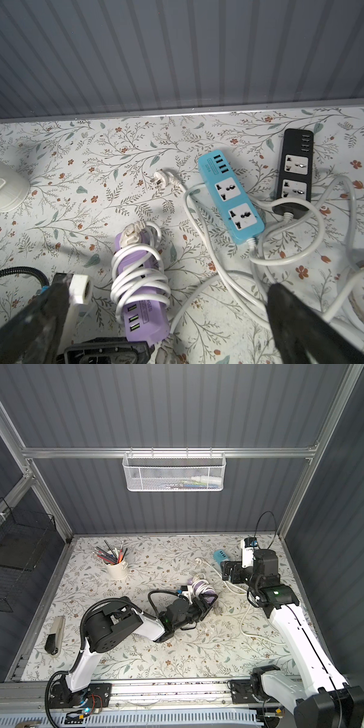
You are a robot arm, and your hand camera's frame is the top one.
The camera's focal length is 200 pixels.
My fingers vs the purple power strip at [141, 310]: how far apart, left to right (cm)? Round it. Just about 4 cm to the left.
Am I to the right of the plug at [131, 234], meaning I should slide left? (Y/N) Y
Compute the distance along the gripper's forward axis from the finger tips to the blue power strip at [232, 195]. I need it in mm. Estimated 236 mm.
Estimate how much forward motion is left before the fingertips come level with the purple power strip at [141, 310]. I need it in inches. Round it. 4 in or so.
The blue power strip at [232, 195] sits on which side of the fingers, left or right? Right for the blue power strip at [232, 195].
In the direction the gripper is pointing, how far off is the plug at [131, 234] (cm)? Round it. Close to 19 cm.
